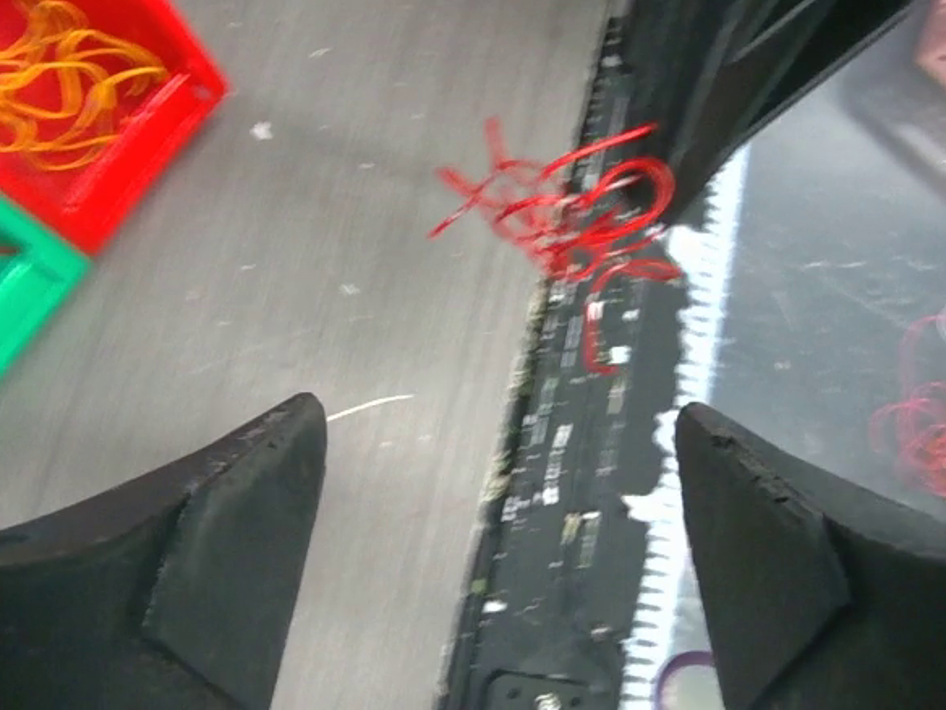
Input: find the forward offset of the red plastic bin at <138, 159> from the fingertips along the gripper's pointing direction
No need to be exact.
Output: 21 cm
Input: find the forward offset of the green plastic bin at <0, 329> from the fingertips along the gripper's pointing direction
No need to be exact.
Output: 12 cm
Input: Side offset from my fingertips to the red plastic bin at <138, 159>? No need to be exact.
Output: left by 18 cm
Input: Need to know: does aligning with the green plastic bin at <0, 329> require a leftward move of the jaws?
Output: yes
